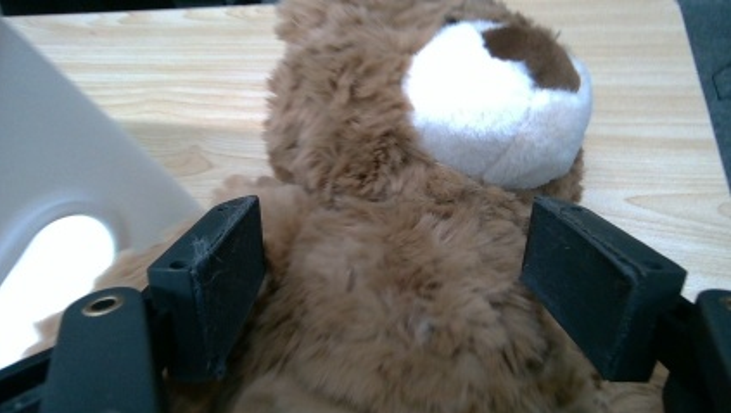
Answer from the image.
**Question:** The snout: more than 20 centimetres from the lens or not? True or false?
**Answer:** False

